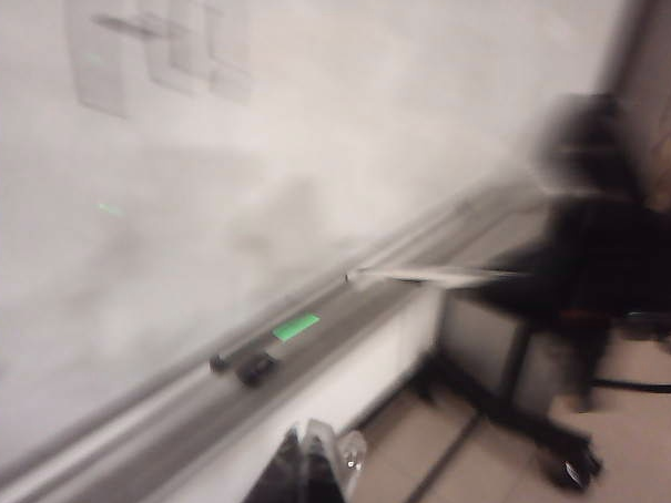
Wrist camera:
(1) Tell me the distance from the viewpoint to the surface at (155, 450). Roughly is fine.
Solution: Approximately 404 millimeters
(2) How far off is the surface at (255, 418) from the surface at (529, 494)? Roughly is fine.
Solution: Approximately 1219 millimeters
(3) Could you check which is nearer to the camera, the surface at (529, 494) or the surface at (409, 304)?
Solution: The surface at (409, 304)
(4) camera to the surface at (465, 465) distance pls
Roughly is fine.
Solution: Approximately 1433 millimeters
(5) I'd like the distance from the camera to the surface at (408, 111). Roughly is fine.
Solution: Approximately 498 millimeters
